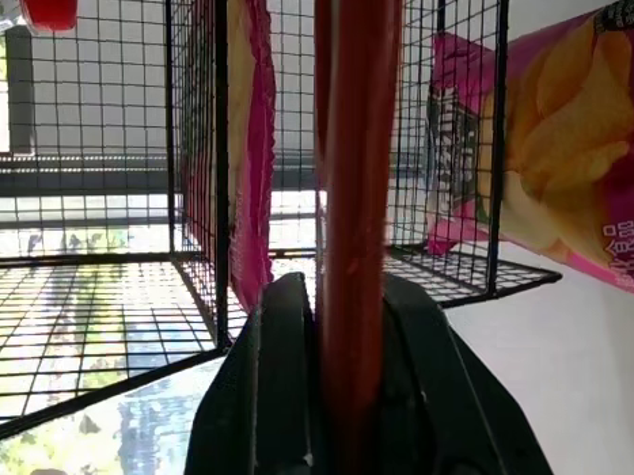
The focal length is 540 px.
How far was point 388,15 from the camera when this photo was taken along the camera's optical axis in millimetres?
62

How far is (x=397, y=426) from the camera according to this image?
6.3 centimetres

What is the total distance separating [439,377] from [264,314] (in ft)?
0.085

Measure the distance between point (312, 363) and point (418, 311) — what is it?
17 millimetres

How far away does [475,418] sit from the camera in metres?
0.062

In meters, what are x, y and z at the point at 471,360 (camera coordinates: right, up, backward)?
(0.020, -0.016, -0.071)

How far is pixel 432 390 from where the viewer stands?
0.064m

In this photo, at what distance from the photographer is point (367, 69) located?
6.2cm

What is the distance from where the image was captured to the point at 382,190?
6.4 centimetres

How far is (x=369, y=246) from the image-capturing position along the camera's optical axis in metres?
0.064

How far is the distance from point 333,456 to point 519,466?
0.021m

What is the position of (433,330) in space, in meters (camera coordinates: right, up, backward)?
(0.016, -0.013, -0.074)

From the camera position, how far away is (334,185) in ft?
0.208

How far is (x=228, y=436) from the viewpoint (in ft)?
0.199

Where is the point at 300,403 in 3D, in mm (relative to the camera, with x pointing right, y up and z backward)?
(-2, -20, -63)

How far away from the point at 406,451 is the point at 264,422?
0.017 meters
